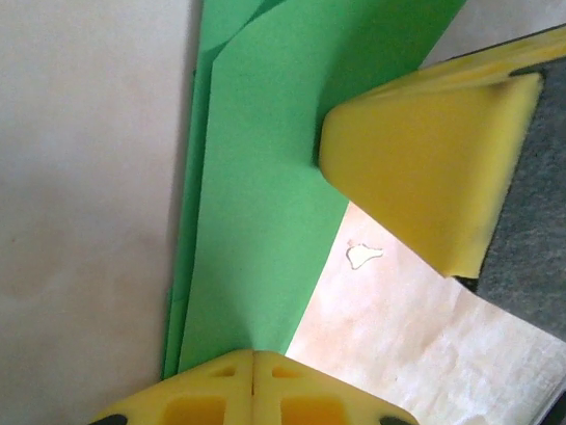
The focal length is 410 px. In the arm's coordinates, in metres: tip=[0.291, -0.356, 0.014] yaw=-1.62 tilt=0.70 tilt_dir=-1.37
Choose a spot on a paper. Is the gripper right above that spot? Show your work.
Paper: pixel (334, 33)
Where the gripper would land: (247, 369)
Error right in the picture ≈ 0.017 m
Error up in the picture ≈ 0.073 m
Picture right, in the arm's axes = (cos(yaw), sin(yaw)) = (cos(-1.62), sin(-1.62)) = (-0.049, -0.999)
Picture up, in the arm's axes = (-sin(yaw), cos(yaw)) = (0.999, -0.049)
Move = error right × picture right + error up × picture up = 0.017 × (-0.049, -0.999) + 0.073 × (0.999, -0.049) = (0.072, -0.021) m
New position = tip + move = (0.291, -0.356) + (0.072, -0.021) = (0.363, -0.377) m
Distance to move = √(0.072² + (-0.021)²) = 0.075 m
Lined up (within 0.02 m)? 0.075 ≥ 0.02, so no
